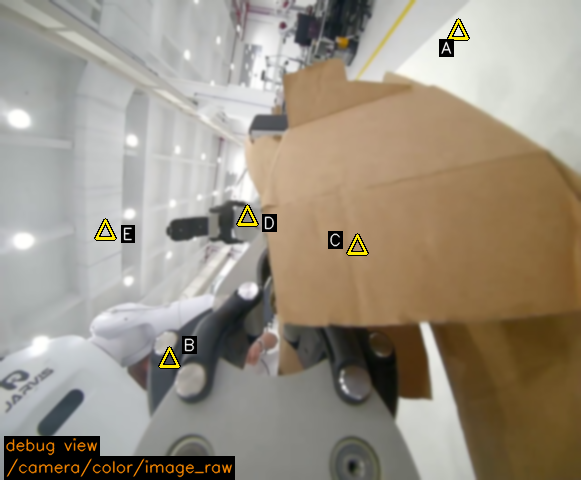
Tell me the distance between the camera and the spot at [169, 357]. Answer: It's 7 centimeters away.
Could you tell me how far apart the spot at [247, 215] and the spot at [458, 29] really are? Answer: ~36 centimeters
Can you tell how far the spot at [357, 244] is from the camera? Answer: It's about 6 centimeters away.
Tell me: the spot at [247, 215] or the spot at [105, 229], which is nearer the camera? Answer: That's the spot at [247, 215].
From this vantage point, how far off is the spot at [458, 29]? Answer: 25 centimeters, roughly.
